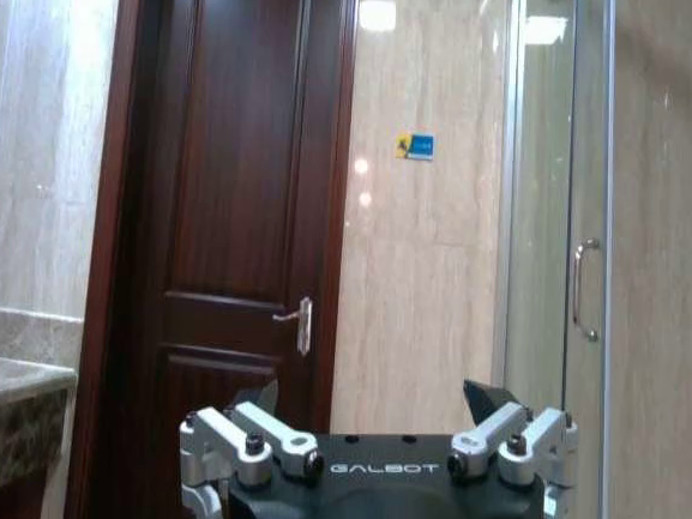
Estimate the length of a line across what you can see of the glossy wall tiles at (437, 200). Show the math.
Actual size ~ 46.4 cm
Opposite edges: (348, 195), (498, 205)
Apparent size = sqrt((498 - 348)**2 + (205 - 195)**2) = 150 px
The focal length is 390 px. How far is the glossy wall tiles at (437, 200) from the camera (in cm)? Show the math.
Distance = focal length * actual size / apparent size = 390 * 46.4 / 150 = 120.6 cm
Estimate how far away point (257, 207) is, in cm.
133.7
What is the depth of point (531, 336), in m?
1.078
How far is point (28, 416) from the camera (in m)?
1.058
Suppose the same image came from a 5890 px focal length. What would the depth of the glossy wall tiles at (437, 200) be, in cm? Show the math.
Distance = focal length * actual size / apparent size = 5890 * 46.4 / 150 = 1822.0 cm
